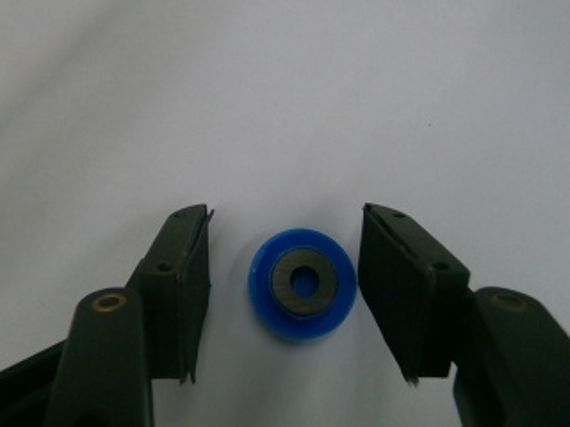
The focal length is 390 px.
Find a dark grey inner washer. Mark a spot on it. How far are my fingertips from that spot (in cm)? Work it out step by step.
Where the fingertips would meet: pixel (280, 235), depth: about 11.2 cm
Dark grey inner washer: pixel (305, 306), depth: about 10.5 cm
Ahead = object depth - fingertip depth = 10.5 - 11.2 = -0.7 cm
Right of the fingertips: about 0.6 cm
Down from the fingertips: about 1.9 cm
Straight-line distance = sqrt(ahead^2 + right^2 + down^2) = sqrt((-0.7)^2 + 0.6^2 + 1.9^2) = 2.1 cm
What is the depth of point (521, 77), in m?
0.139
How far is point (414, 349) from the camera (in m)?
0.071
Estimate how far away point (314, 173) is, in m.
0.122
